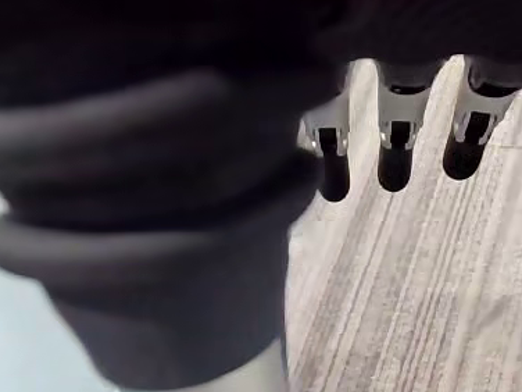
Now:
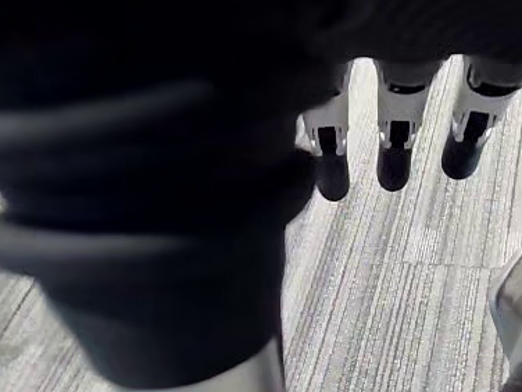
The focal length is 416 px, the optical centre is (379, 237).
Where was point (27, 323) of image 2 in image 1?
hidden
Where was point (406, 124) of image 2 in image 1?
on the gripper
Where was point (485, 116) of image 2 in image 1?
on the gripper
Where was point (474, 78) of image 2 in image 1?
on the gripper
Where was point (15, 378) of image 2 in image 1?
hidden
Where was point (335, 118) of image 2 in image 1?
on the gripper
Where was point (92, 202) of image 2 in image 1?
on the gripper
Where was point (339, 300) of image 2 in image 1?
hidden
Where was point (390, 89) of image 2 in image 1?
on the gripper
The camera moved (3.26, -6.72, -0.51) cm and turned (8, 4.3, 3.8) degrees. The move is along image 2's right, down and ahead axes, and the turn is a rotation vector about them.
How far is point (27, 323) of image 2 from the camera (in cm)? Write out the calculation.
Same point in image 1: hidden, so can't triangulate
Depth ≈ 64.7 cm
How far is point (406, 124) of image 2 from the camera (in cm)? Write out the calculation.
Same point in image 1: it moves with the camera, so can't triangulate
Depth ≈ 13.7 cm
